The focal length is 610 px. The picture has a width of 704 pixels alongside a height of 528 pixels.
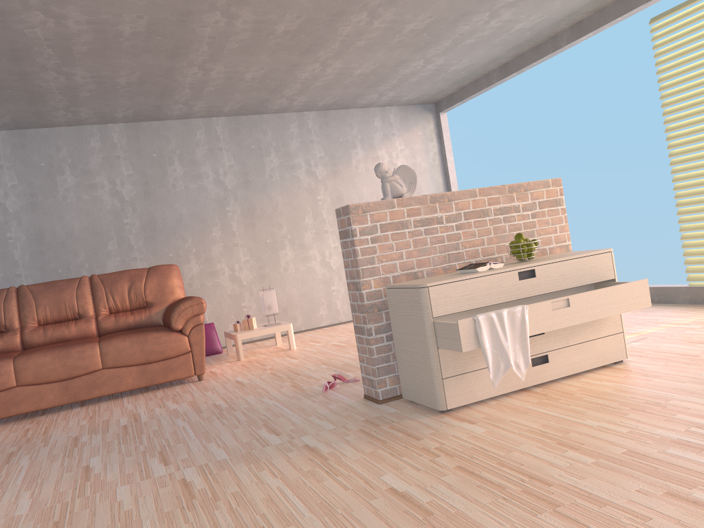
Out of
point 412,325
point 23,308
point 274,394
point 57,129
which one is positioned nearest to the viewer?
point 412,325

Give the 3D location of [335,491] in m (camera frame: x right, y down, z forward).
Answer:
(-0.06, 0.79, 2.12)

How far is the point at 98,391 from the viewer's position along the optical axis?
14.6 feet

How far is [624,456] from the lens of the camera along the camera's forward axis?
6.65 feet

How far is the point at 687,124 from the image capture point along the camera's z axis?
453cm

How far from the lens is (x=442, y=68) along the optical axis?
6.07 m

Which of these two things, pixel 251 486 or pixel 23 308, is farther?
pixel 23 308

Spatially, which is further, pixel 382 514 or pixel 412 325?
pixel 412 325

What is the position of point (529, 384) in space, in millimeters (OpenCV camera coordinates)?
(871, 594, 3000)

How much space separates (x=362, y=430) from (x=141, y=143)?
4613 millimetres

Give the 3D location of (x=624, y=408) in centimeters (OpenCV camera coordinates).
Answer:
(112, 59, 251)

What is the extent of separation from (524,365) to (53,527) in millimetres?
1990

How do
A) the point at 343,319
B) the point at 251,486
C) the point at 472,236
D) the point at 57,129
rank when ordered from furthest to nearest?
1. the point at 343,319
2. the point at 57,129
3. the point at 472,236
4. the point at 251,486

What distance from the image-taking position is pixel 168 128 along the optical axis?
6.39 metres

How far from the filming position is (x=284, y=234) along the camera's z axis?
682cm

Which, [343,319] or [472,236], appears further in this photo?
[343,319]

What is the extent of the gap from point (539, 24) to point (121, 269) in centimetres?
456

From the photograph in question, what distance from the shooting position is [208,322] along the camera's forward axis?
6470 mm

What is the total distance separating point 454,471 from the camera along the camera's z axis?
2122mm

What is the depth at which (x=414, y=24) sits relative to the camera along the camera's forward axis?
471 centimetres

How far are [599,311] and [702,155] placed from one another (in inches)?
90.9

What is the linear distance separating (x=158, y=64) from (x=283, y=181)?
2.34 metres

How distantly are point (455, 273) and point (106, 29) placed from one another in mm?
2724
